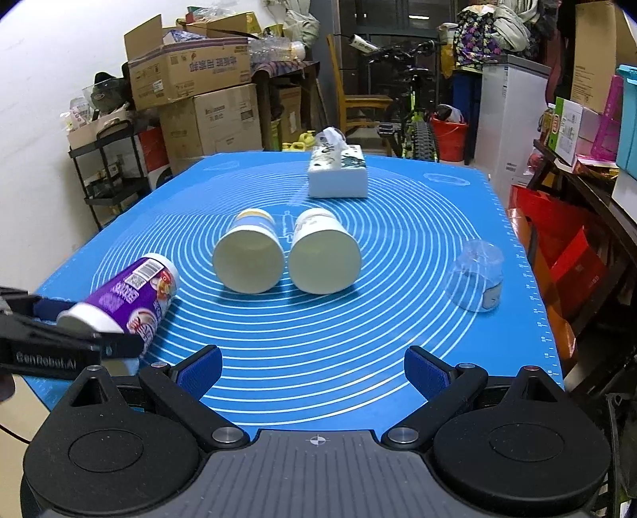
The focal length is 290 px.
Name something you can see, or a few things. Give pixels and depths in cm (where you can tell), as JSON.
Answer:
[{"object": "red-draped side table", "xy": [557, 247], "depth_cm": 79.6}, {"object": "clear plastic cup", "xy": [475, 279]}, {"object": "tissue box", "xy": [339, 174], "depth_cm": 42.3}]

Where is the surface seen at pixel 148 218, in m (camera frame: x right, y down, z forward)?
(-0.294, -0.111, 0.455)

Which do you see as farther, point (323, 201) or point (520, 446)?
point (323, 201)

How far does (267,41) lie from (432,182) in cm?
121.9

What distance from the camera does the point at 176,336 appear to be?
0.254 m

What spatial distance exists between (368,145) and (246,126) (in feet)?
4.298

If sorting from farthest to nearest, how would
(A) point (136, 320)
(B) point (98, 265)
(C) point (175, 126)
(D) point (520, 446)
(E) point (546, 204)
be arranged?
1. (C) point (175, 126)
2. (E) point (546, 204)
3. (B) point (98, 265)
4. (A) point (136, 320)
5. (D) point (520, 446)

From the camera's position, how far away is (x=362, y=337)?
24.7 cm

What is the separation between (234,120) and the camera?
1103 mm

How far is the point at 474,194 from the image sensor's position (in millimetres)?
458

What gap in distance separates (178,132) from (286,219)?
930 millimetres

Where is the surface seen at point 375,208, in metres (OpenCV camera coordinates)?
(0.086, -0.107, 0.422)

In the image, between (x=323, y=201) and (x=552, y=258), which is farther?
(x=552, y=258)

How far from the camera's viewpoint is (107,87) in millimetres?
803

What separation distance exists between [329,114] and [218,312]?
7.215 feet

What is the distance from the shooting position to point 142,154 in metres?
1.032

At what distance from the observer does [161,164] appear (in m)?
1.131

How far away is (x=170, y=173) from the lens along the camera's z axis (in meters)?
1.190
